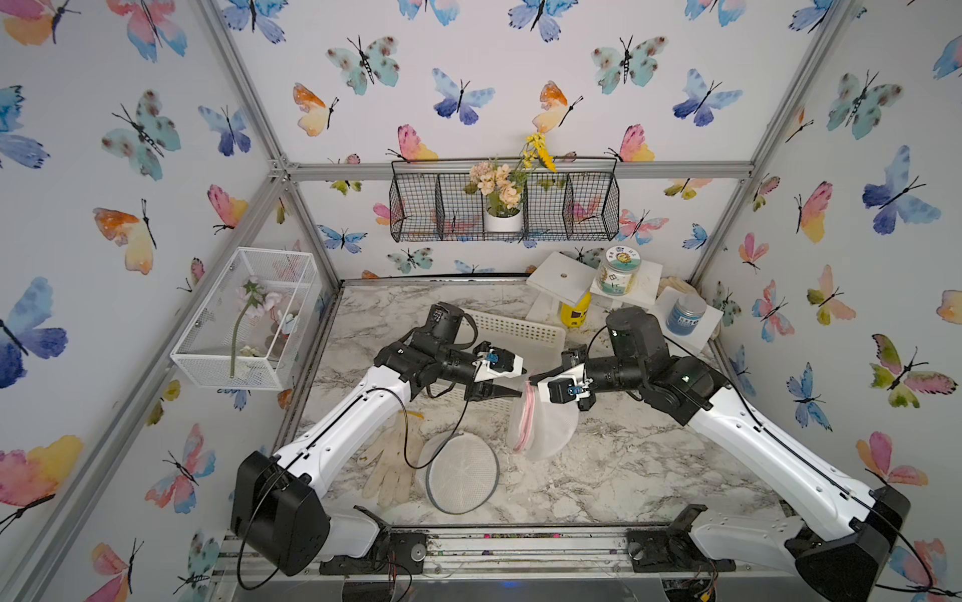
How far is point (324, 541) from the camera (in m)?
0.460
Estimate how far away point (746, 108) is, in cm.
86.4
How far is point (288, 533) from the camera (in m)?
0.398
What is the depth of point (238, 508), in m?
0.427
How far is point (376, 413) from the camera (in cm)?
50.0
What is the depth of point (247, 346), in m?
0.679
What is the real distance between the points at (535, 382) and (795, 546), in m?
0.390
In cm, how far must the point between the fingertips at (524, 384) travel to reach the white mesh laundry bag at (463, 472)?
26.3
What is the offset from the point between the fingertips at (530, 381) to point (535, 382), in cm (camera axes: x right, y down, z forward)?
0.6, 0.0, -1.6
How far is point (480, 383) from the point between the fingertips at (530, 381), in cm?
9.1
